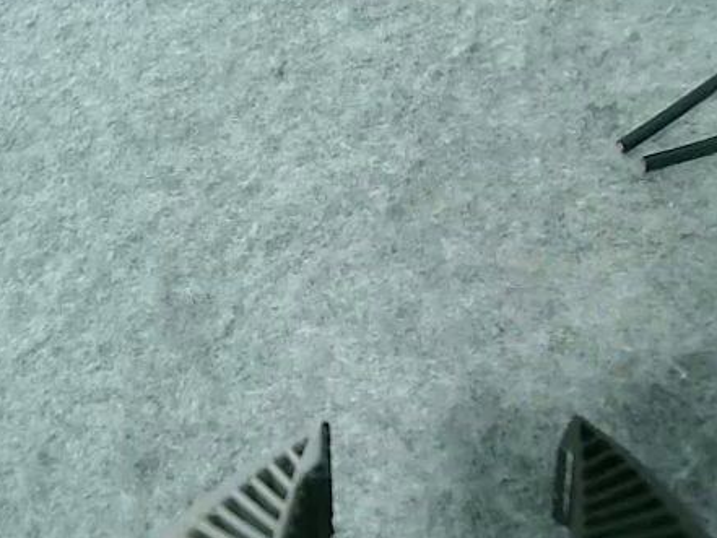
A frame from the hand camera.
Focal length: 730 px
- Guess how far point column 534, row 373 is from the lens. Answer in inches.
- Approximately 7.0 in.
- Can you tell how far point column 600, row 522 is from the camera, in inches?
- It's 3.7 in away.
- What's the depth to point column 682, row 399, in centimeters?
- Depth: 16.4 cm.
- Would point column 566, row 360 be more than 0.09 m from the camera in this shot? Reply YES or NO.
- YES
